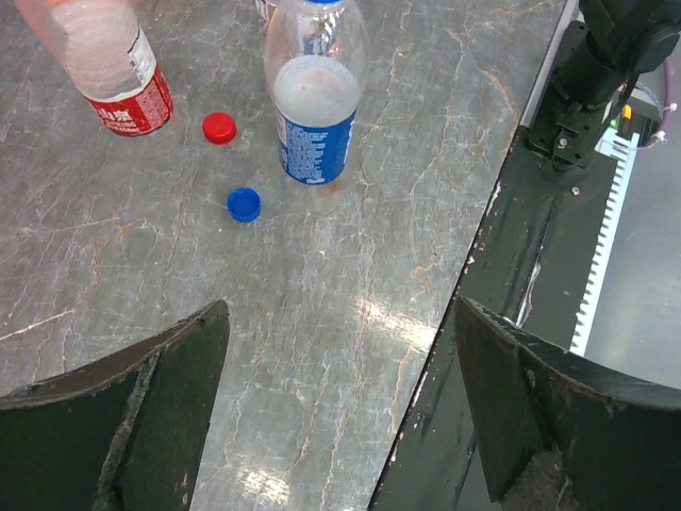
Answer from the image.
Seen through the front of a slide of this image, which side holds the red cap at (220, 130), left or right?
left
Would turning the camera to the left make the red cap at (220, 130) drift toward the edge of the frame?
no
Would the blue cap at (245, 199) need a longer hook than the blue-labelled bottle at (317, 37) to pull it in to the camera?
yes
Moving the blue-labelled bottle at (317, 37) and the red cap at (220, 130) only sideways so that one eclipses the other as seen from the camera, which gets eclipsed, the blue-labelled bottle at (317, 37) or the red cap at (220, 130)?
the red cap
